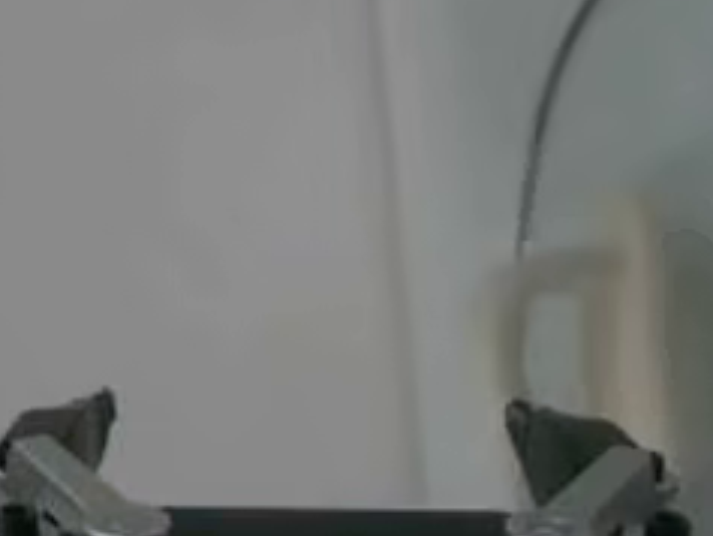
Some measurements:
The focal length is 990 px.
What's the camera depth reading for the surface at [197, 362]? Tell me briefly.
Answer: Depth: 61.8 cm.
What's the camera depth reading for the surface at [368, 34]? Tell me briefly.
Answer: Depth: 64.5 cm.
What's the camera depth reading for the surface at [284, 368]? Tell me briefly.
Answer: Depth: 63.0 cm.
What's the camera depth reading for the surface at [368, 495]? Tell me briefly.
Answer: Depth: 63.6 cm.
